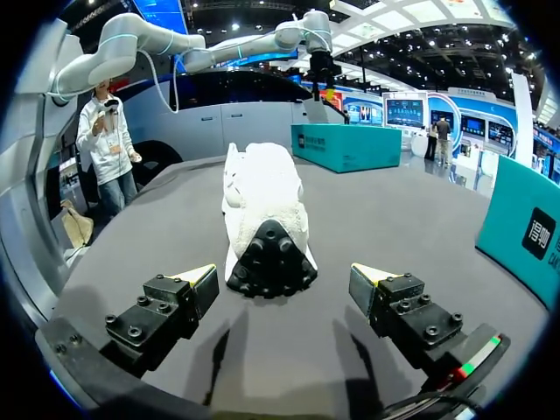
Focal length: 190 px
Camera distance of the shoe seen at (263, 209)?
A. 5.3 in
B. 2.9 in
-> A
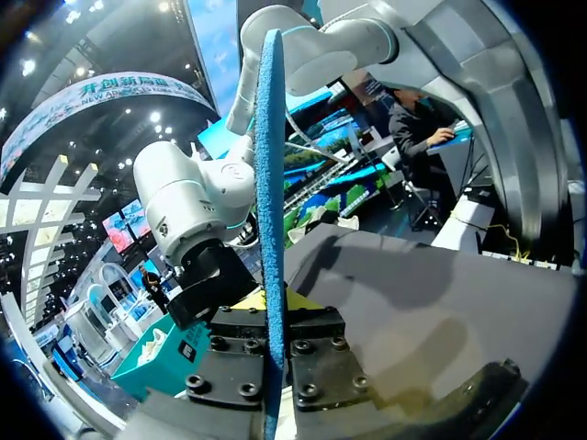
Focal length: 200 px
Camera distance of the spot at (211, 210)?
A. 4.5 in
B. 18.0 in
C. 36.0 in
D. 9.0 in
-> D
